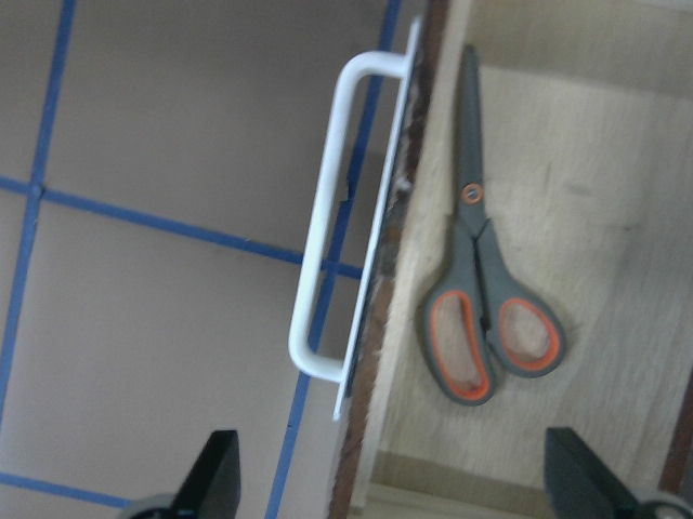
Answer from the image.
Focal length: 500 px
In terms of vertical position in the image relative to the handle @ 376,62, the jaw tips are further down.
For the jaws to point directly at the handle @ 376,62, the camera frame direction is up.
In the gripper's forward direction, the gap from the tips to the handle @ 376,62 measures 3.9 inches.
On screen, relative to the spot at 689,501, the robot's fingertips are higher.
